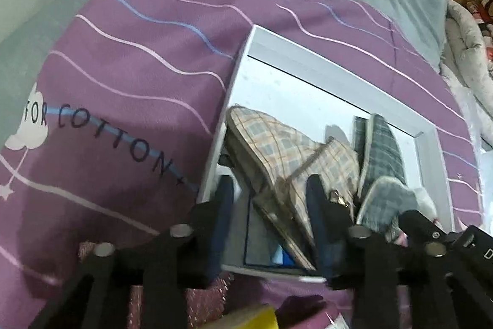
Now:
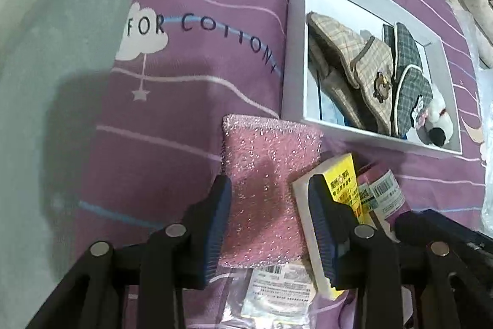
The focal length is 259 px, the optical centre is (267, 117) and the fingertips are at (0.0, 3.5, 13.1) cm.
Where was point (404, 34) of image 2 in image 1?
[381, 131]
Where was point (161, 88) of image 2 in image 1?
[22, 191]
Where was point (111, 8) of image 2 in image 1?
[26, 81]
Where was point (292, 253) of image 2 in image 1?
out of view
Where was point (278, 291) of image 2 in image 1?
out of view
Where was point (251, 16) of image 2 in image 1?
[159, 110]
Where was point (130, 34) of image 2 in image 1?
[26, 119]
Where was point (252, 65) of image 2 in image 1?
[131, 176]
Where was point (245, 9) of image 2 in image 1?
[151, 100]
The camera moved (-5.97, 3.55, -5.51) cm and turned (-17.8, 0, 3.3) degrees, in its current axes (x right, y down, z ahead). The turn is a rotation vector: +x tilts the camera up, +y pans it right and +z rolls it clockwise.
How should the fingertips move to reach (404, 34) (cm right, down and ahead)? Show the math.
Same point in image 1: (381, 131)
Lens distortion: too large to triangulate
Estimated depth ~ 24.3 cm
Right of the camera ~ 14.9 cm
Down from the camera ~ -9.0 cm
From the fingertips = (right, down, depth) - fingertips = (14.9, -9.0, 24.3) - (0.0, 3.5, 13.1) = (14.9, -12.5, 11.2) cm
Between the fingers? no
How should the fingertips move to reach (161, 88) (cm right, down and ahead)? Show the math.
Same point in image 1: (22, 191)
Lens distortion: too large to triangulate
Estimated depth ~ 14.3 cm
Right of the camera ~ -6.2 cm
Down from the camera ~ -1.7 cm
From the fingertips = (right, down, depth) - fingertips = (-6.2, -1.7, 14.3) - (0.0, 3.5, 13.1) = (-6.2, -5.2, 1.2) cm
Between the fingers? no
